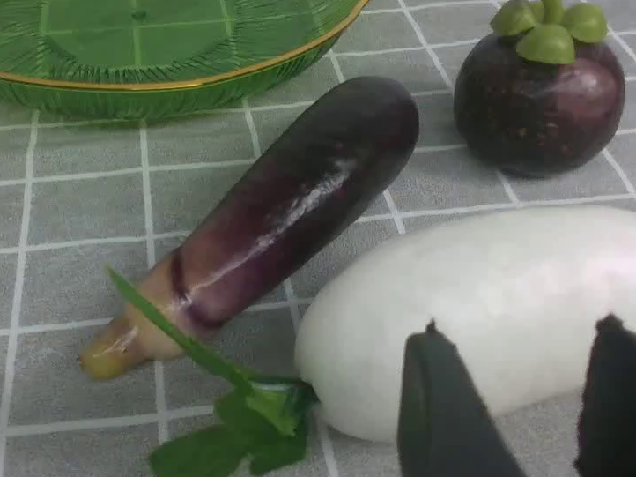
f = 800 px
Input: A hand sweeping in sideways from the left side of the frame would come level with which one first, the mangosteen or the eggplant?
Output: The eggplant
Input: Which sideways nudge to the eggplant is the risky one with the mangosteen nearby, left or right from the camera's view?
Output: Right
